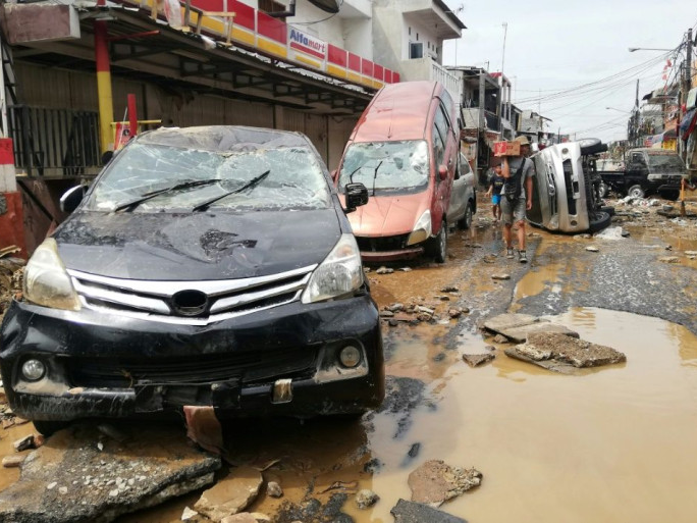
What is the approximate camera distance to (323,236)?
3141 mm

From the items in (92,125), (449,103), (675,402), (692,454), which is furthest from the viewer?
(449,103)

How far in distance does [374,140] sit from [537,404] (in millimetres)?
6914

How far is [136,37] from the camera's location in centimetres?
939

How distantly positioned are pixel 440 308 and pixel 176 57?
31.3 feet

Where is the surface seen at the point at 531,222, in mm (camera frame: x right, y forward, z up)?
(4172, 13030, 883)

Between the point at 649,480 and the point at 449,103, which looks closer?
the point at 649,480

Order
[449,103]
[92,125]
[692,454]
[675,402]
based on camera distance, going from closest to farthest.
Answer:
[692,454] → [675,402] → [92,125] → [449,103]

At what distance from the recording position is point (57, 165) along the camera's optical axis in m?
9.57

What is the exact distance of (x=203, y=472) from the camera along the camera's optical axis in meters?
2.67

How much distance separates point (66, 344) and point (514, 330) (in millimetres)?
3749

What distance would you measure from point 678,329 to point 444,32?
30161 millimetres

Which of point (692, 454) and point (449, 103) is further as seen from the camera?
point (449, 103)

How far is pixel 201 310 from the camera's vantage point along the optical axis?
2574mm

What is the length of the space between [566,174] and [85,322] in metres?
10.7

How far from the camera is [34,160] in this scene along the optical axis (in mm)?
8948

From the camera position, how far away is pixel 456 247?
10651 millimetres

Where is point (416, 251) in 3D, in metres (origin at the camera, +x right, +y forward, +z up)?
(0.98, 8.24, 0.15)

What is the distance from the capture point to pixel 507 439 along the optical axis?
10.5 ft

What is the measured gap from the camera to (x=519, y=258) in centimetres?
907

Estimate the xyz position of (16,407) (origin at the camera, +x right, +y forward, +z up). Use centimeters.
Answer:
(-153, 262, -67)

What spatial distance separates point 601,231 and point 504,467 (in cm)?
1100

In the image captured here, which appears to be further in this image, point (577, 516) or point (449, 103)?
point (449, 103)
